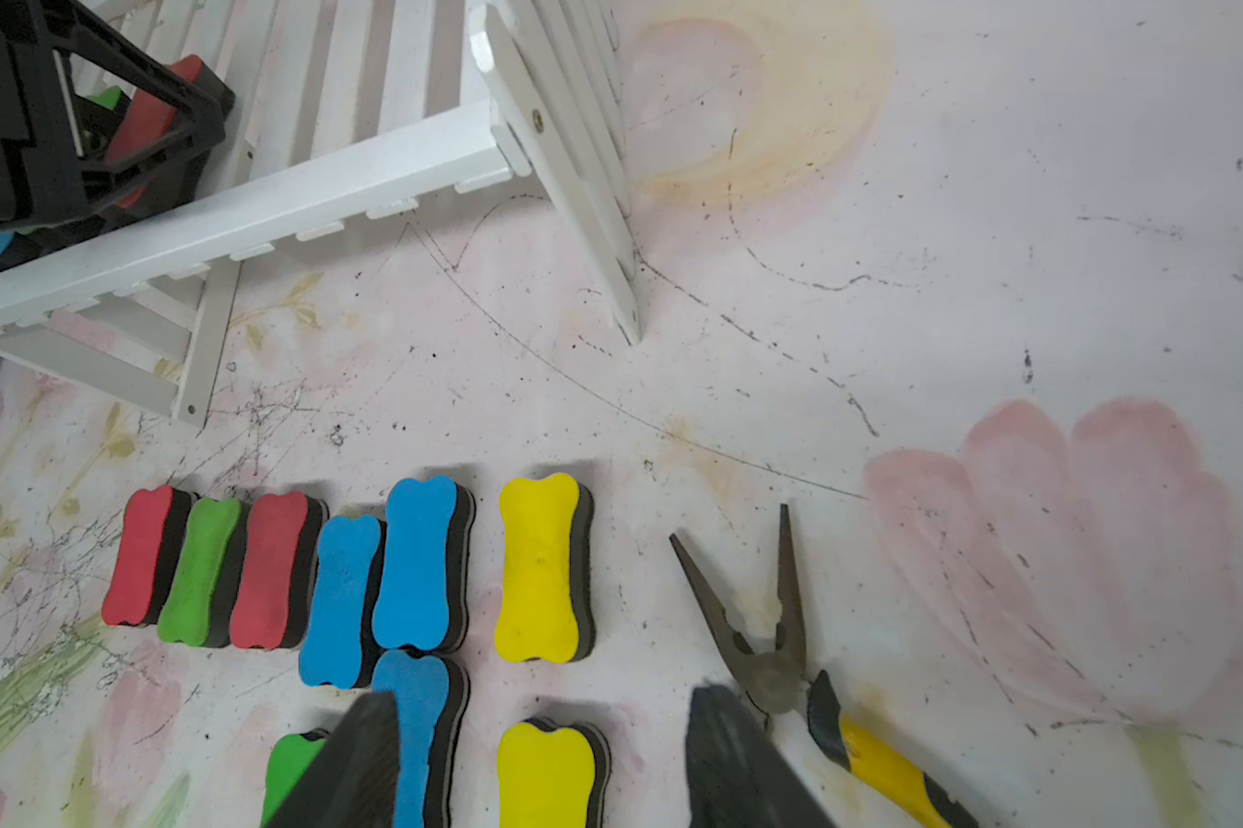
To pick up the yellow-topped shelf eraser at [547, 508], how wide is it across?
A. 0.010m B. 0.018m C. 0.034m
C

